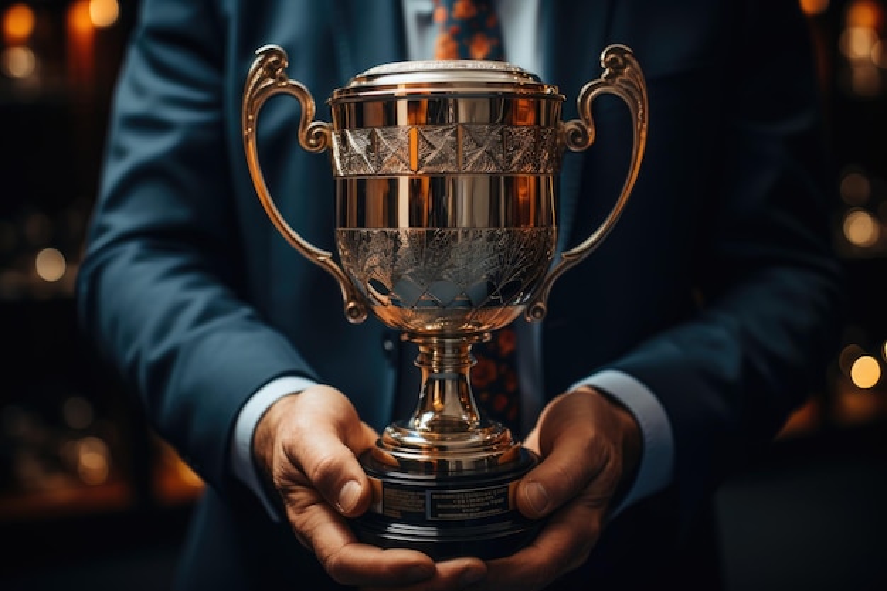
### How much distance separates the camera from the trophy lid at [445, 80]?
I'd say 90.9 cm.

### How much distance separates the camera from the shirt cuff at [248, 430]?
I'd say 104.1 cm.

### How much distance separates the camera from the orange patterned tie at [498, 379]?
I'd say 115.0 cm.

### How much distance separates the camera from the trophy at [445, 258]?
I'd say 92.7 cm.

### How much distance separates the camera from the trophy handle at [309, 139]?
I'd say 96.0 cm.

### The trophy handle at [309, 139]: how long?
It measures roughly 17.8 cm.

